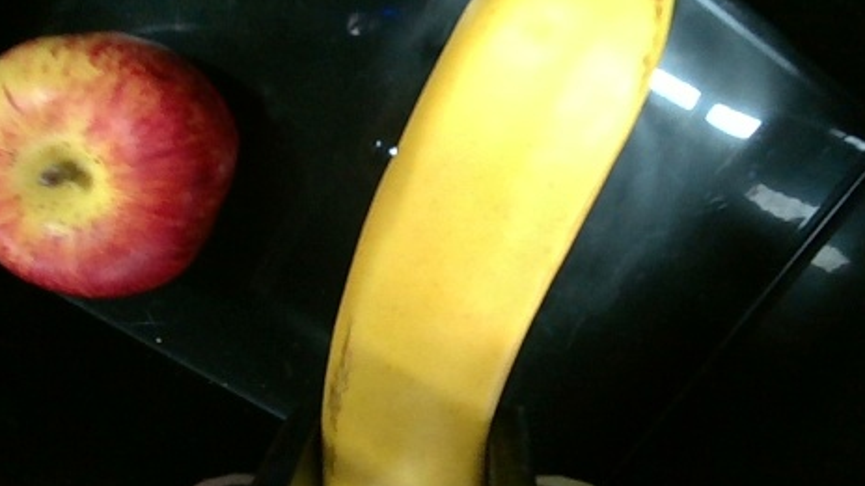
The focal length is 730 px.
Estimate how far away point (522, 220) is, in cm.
12.9
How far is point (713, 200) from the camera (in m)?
0.26
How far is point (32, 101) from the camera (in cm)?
17.7
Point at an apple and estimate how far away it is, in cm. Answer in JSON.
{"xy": [92, 189], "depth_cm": 18.3}
